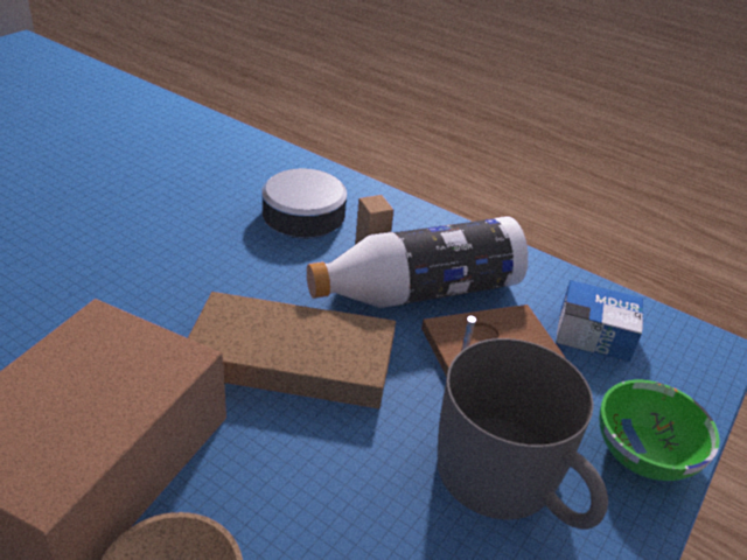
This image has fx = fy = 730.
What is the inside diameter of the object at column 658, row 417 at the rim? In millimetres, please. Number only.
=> 78
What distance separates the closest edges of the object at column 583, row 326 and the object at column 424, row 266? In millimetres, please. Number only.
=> 38
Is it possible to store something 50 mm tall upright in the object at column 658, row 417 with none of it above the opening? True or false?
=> false
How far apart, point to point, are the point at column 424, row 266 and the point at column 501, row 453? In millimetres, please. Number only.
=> 214
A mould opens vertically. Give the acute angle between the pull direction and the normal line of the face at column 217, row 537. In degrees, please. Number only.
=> 55
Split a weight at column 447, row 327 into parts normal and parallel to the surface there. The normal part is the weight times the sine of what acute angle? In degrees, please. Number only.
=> 90
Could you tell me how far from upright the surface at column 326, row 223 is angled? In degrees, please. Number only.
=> 0
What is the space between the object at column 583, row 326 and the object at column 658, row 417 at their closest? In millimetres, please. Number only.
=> 55
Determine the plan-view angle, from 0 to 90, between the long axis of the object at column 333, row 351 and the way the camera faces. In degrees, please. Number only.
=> 85
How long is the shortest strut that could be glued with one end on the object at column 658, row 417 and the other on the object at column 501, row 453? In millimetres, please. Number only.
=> 30
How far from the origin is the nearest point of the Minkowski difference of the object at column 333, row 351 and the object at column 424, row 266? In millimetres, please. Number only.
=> 11
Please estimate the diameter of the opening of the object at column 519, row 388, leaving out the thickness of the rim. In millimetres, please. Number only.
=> 92
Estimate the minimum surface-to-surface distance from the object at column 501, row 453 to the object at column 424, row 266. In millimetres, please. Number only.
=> 120
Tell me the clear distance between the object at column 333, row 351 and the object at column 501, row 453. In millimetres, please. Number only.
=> 51
